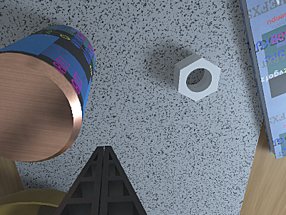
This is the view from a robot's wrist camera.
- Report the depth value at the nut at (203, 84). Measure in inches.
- Maybe 9.5in.
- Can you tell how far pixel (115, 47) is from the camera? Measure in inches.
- It's 8.7in away.
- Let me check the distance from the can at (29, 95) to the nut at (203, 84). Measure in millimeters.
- I'd say 178mm.
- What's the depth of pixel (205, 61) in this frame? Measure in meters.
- Looks like 0.219m.
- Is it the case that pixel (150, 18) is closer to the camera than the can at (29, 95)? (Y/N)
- N
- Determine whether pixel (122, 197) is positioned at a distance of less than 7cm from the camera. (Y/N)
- N
